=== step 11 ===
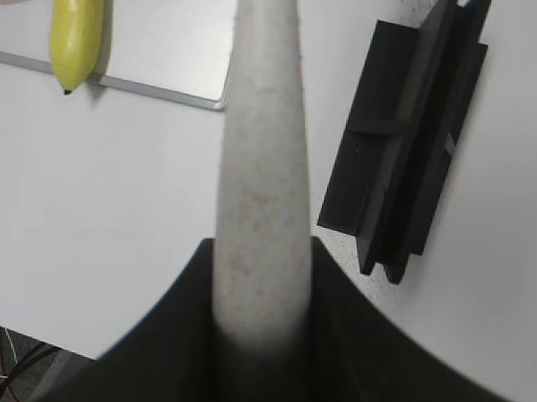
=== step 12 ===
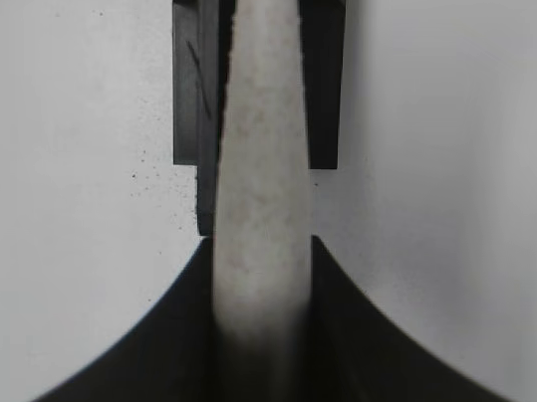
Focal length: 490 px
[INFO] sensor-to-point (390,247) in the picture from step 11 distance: 26 cm
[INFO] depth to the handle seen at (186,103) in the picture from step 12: 23 cm
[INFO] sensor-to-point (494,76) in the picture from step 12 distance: 22 cm
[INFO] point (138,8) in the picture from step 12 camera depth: 22 cm
